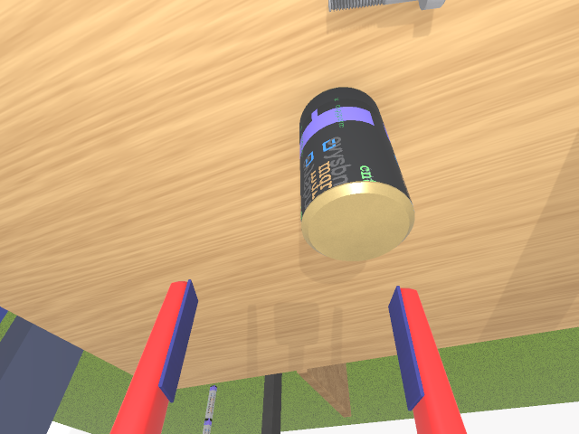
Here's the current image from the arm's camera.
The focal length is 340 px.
| depth of the surface at [193, 231] (cm) | 38.3 |
| the surface at [514, 289] depth value (cm) | 45.7 |
| the can located at [350, 179] z distance from camera (cm) | 18.2 |
| camera depth of the surface at [407, 198] (cm) | 18.7 |
| distance between the can located at [350, 179] and the surface at [415, 155] (cm) | 15.4 |
| the surface at [415, 155] depth estimate (cm) | 30.8 |
| camera-to-surface at [228, 185] distance (cm) | 33.5 |
| deeper object, the surface at [225, 24] vs the surface at [261, 115] | surface at [261, 115] |
